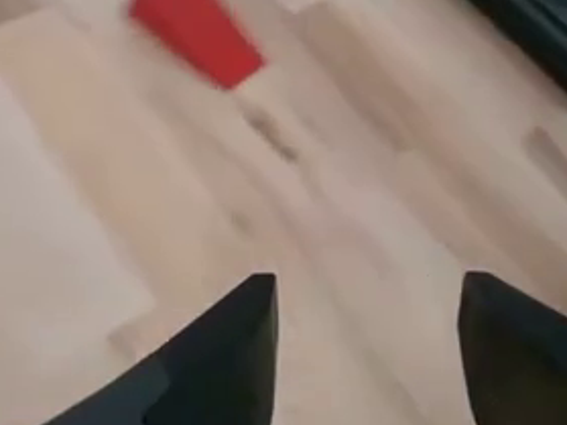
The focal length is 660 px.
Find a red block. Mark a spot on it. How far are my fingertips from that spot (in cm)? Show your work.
Where the fingertips would meet: at (370, 304), depth ≈ 10.9 cm
Red block: at (179, 7), depth ≈ 29.0 cm
Forward = object depth - fingertip depth = 29.0 - 10.9 = 18.1 cm
Right of the fingertips ≈ -6.6 cm
Down from the fingertips ≈ -10.0 cm
Total distance = √(forward² + right² + down²) = √(18.1² + (-6.6)² + (-10.0)²) = 21.7 cm
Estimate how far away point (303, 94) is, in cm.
30.0
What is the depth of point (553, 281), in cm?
27.4
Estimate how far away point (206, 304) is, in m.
0.241
